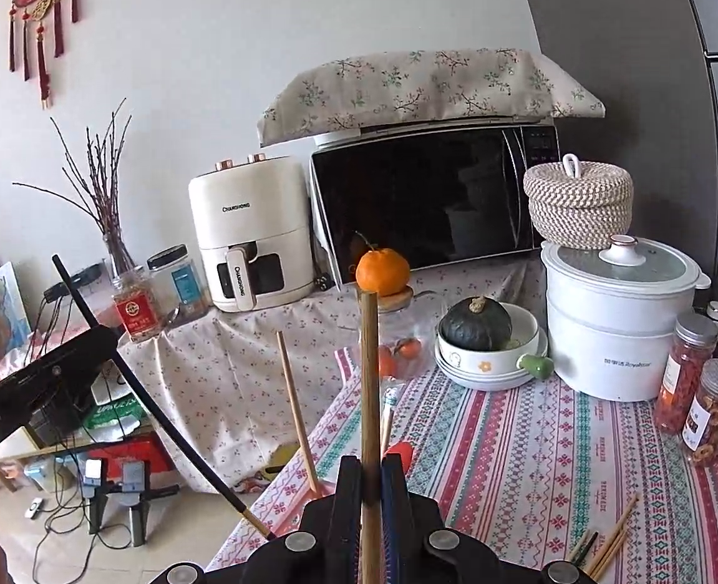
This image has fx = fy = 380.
[request] Where along the depth axis is the spot at (359,161), counting from the camera?
[reply] 60.8 cm
[request] Where along the depth axis is the spot at (567,337), counting from the camera?
[reply] 44.5 cm
[request] Where along the depth axis is the spot at (239,159), counting from the camera?
[reply] 88.1 cm
[request] Where along the depth axis is the spot at (667,415), counting from the camera?
[reply] 34.0 cm
[request] Where along the depth axis is the spot at (566,405), counting from the camera?
[reply] 44.0 cm
[request] Where along the depth axis is the spot at (120,154), counting from the camera?
[reply] 83.3 cm
